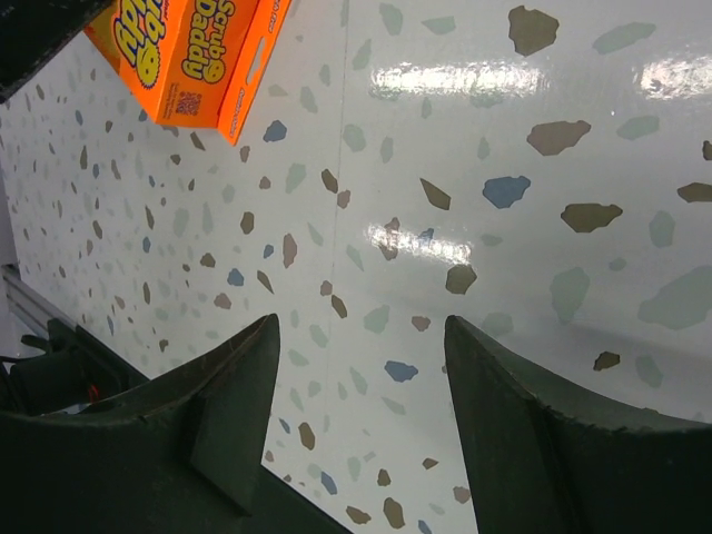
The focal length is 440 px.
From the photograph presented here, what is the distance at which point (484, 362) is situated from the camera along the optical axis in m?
0.100

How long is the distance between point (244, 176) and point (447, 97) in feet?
0.459

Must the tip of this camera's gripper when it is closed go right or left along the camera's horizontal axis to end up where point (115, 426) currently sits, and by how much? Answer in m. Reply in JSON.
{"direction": "left", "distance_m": 0.029}

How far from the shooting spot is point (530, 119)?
0.524ft

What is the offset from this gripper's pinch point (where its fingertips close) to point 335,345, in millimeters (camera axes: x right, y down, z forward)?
(-15, 22, 97)

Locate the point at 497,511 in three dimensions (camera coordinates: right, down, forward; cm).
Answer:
(2.8, 5.0, 9.1)

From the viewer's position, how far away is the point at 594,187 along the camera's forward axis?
0.496 ft

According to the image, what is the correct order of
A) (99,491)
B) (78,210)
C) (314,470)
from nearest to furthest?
(99,491)
(314,470)
(78,210)

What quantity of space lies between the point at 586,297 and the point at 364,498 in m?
0.178

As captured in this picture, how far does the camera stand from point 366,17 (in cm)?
19.3

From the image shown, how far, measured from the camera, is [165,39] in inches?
8.72

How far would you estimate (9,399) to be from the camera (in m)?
0.416

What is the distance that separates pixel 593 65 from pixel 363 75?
98 mm

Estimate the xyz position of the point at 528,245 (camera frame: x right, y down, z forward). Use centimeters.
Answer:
(6.4, -1.1, 16.9)

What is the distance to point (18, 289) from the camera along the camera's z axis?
62.8cm

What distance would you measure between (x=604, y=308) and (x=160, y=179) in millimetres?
306

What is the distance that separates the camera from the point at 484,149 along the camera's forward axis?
0.173m

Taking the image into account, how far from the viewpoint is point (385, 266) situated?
0.214m

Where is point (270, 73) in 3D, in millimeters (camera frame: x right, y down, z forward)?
(-51, -108, 236)

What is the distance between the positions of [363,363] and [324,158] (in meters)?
0.110

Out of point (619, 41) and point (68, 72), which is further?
point (68, 72)

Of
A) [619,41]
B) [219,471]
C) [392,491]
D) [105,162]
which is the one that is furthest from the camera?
[105,162]

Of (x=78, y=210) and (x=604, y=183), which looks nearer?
(x=604, y=183)

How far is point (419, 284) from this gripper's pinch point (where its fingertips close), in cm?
6.2

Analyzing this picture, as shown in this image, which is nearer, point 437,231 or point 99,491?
point 99,491

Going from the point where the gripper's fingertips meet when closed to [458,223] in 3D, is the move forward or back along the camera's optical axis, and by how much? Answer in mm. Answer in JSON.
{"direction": "forward", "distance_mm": 36}

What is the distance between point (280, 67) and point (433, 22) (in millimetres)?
92
